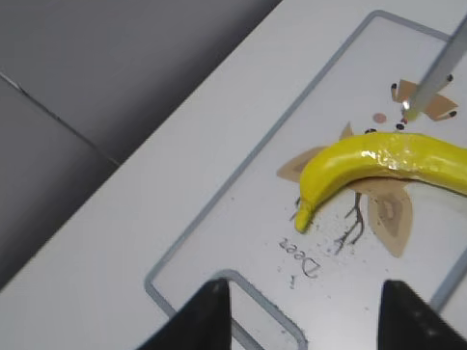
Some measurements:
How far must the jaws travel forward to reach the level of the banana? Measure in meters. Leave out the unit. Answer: 0.272
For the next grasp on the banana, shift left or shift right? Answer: right
